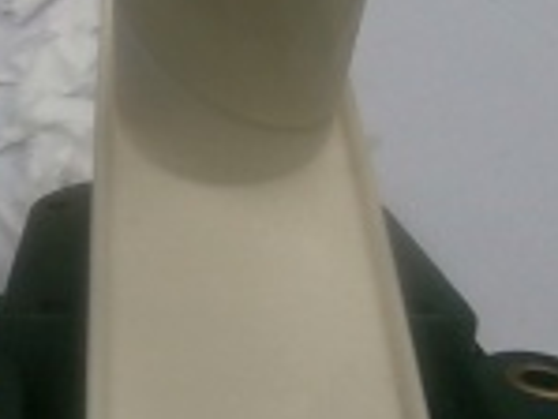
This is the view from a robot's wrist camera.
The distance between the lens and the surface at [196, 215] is 3.4 in.
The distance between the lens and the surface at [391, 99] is 11.6 in.
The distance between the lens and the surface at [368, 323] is 3.2 in.
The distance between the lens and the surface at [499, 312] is 9.8 in.
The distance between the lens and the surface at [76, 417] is 2.9 in.
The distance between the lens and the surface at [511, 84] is 12.3 in.
